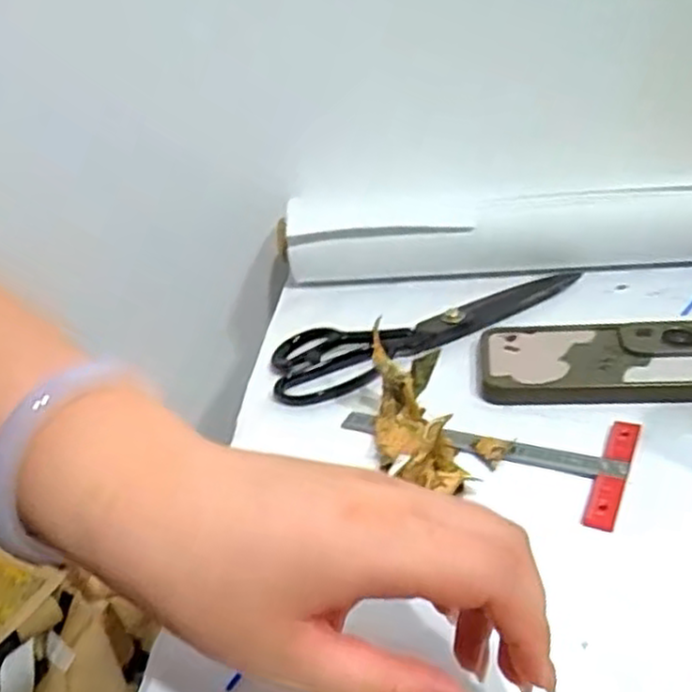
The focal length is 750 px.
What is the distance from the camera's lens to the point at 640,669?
0.293 meters

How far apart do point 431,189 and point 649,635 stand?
39.3cm

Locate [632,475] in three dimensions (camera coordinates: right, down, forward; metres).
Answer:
(0.153, 0.069, 0.390)

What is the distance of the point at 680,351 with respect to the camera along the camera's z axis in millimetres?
469

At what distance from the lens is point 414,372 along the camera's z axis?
43.8cm

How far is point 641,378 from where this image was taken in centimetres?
45.6

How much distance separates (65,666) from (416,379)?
512mm

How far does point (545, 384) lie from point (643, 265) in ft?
0.660

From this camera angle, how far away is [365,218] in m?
0.636

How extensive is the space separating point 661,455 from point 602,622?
4.80 inches

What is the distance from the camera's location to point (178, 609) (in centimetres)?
23.3

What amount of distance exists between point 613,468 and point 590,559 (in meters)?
0.067

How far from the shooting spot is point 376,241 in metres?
0.594

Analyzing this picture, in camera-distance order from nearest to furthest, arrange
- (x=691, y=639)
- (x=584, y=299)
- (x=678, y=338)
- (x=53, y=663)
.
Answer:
(x=691, y=639) → (x=678, y=338) → (x=584, y=299) → (x=53, y=663)

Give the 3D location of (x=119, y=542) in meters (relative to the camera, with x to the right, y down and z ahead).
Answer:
(-0.074, 0.064, 0.244)

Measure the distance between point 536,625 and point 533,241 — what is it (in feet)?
1.429

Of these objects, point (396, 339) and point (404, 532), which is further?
point (396, 339)

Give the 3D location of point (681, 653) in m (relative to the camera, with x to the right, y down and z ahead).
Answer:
(0.138, 0.127, 0.295)

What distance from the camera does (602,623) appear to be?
314 mm

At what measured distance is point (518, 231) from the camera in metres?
0.619

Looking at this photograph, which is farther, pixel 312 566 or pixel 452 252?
pixel 452 252

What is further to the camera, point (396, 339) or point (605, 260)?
point (605, 260)

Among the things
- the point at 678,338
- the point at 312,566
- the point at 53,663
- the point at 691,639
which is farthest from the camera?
the point at 53,663
